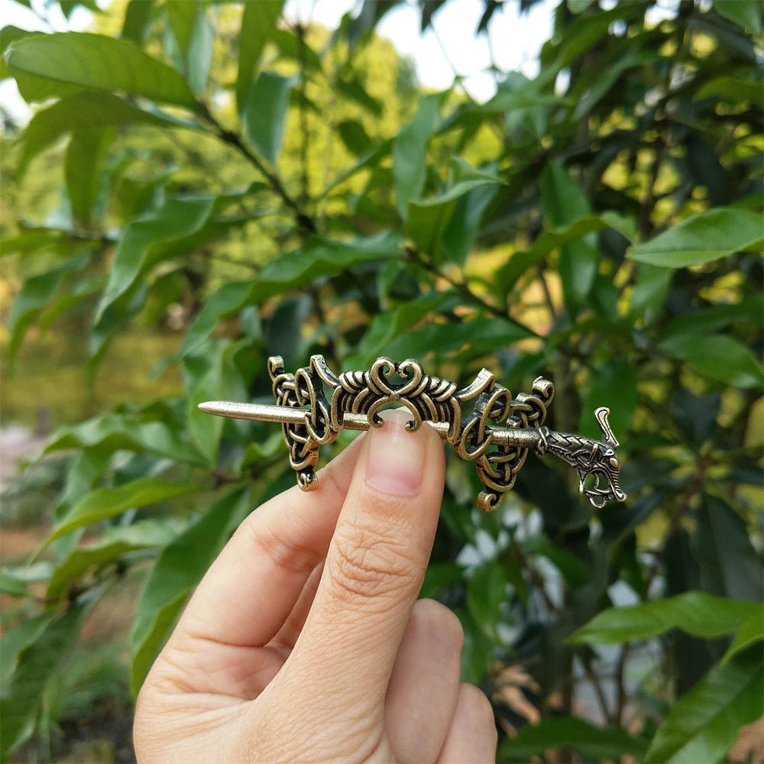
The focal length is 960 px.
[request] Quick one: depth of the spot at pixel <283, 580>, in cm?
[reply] Somewhere near 26.8 centimetres.
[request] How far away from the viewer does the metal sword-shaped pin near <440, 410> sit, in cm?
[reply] The metal sword-shaped pin near <440, 410> sits about 22.9 centimetres away.
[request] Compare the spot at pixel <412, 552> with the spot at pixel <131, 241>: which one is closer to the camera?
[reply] The spot at pixel <412, 552> is closest.
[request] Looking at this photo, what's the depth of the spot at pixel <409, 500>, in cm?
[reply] Estimated at 22.1 centimetres.
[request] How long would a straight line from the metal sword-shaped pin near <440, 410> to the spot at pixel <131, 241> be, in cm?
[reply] About 11.3 centimetres, straight-line.
